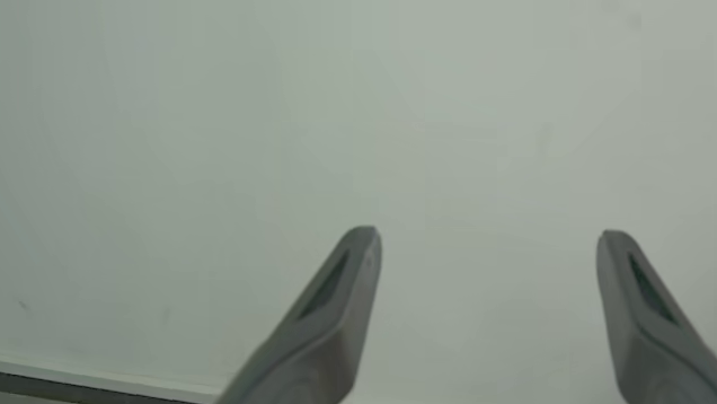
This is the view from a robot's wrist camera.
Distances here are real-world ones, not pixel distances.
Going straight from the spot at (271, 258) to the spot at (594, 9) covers 50 cm.
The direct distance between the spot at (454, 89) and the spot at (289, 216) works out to 27 cm.
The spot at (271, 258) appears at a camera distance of 77 cm.
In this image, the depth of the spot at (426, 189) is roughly 65 cm.
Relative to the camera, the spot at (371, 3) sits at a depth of 60 cm.
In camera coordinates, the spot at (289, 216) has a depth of 73 cm.
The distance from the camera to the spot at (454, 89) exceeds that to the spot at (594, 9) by 8 cm.
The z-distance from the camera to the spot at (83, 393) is 99 cm.
